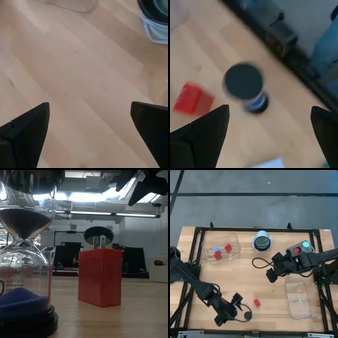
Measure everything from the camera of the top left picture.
What is the depth value of the spot at pixel [109, 48]? Use centimeters. Format: JSON Answer: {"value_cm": 33.9}
What is the Euclidean distance between the spot at pixel [32, 124] and the spot at pixel [33, 146]? Use centimeters. Format: JSON Answer: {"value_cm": 1.1}
How far are the spot at pixel [67, 54] and the spot at pixel [72, 58] from each other? Use centimeters. Format: JSON Answer: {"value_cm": 1.5}
Along the optical axis, what's the offset from the spot at pixel [32, 124] to the spot at pixel [123, 112]? Use centimeters. Format: JSON Answer: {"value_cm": 22.5}
Pick the nearer of the spot at pixel [33, 146] and the spot at pixel [72, 96]. Format: JSON Answer: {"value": "spot at pixel [33, 146]"}
Any idea how far the spot at pixel [109, 48] is from the spot at pixel [72, 96]? Use centimeters. Format: JSON Answer: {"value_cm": 13.4}
